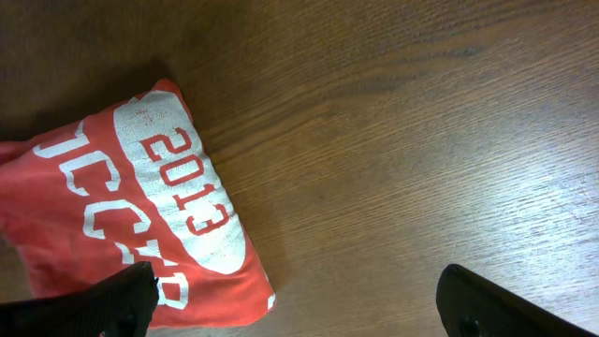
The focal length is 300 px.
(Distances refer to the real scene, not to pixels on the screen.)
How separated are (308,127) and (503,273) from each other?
0.18 m

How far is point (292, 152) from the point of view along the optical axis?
0.22m

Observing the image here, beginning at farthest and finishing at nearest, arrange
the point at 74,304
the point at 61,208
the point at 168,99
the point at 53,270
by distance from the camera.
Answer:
the point at 53,270
the point at 61,208
the point at 168,99
the point at 74,304

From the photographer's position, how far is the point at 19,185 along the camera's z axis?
220 millimetres

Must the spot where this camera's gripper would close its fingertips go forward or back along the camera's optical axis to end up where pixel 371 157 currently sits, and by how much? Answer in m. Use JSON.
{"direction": "forward", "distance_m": 0.122}

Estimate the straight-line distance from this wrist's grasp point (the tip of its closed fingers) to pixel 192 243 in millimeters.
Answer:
134

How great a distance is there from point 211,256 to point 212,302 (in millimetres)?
39

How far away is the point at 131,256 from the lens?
8.77 inches

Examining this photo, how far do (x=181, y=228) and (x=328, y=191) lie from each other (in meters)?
0.11

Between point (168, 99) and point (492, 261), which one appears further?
point (492, 261)

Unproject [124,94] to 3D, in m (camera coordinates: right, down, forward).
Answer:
(-0.133, -0.056, 0.232)

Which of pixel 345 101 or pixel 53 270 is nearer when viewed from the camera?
pixel 345 101

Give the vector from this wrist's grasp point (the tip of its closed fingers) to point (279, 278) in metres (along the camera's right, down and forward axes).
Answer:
(-0.015, 0.060, 0.164)

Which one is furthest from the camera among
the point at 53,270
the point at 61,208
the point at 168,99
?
the point at 53,270

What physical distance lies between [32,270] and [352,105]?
0.977ft

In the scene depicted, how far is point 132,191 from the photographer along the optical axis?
7.87 inches

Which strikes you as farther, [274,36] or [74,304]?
[274,36]

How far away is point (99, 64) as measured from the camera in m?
0.23

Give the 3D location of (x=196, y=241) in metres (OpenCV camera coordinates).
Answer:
(-0.069, 0.051, 0.206)

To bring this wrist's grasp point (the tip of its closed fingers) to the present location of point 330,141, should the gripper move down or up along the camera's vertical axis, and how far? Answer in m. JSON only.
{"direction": "up", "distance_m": 0.053}

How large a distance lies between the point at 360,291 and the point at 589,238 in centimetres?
16.4

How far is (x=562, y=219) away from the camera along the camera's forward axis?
20.7cm

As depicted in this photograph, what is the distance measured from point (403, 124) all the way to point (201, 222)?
15.2 centimetres

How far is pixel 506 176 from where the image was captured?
205mm

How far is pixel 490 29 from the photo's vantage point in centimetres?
18.2

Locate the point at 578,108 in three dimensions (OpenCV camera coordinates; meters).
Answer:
(0.175, -0.037, 0.186)

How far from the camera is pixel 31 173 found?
0.695 ft
